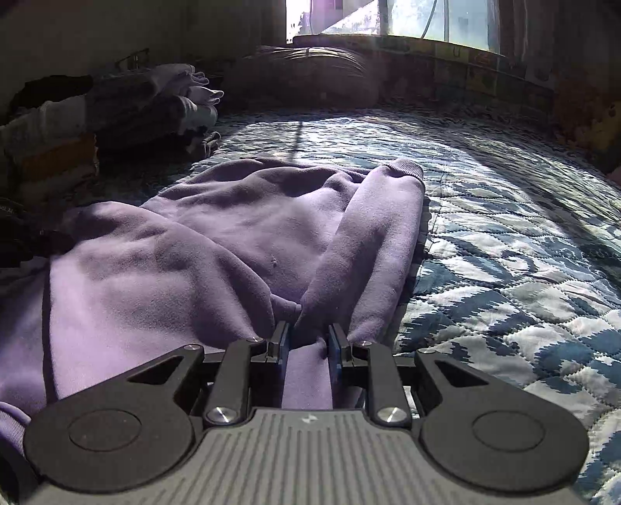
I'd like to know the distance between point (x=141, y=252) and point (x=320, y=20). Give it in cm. 180.8 centimetres
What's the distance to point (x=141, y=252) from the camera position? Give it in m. 0.191 metres
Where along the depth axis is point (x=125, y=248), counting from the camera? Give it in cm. 19.6 centimetres
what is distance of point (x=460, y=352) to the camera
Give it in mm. 145 millimetres
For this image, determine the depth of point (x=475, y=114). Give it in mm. 1200 millimetres
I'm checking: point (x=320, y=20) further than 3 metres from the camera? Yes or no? No
